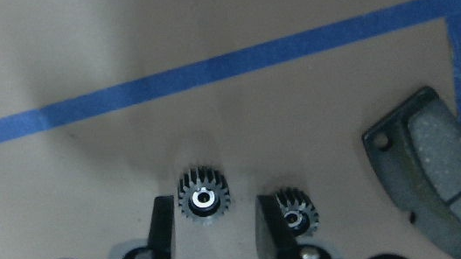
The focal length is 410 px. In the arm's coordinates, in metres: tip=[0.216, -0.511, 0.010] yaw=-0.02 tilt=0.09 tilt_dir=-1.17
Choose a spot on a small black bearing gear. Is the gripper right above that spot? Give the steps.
Small black bearing gear: at (203, 192)
Going straight down, the gripper lands at: (212, 206)
Offset right in the picture ≈ -0.004 m
Offset up in the picture ≈ 0.007 m
Picture right, in the arm's axes = (cos(yaw), sin(yaw)) = (cos(-0.02), sin(-0.02)) = (1.000, -0.020)
Picture up, in the arm's axes = (-sin(yaw), cos(yaw)) = (0.020, 1.000)
Move = offset right × picture right + offset up × picture up = -0.004 × (1.000, -0.020) + 0.007 × (0.020, 1.000) = (-0.004, 0.007) m
New position = tip + move = (0.216, -0.511) + (-0.004, 0.007) = (0.212, -0.504) m
Length of the move = √((-0.004)² + 0.007²) = 0.008 m
Lined up (within 0.02 m)? 0.008 < 0.02, so yes
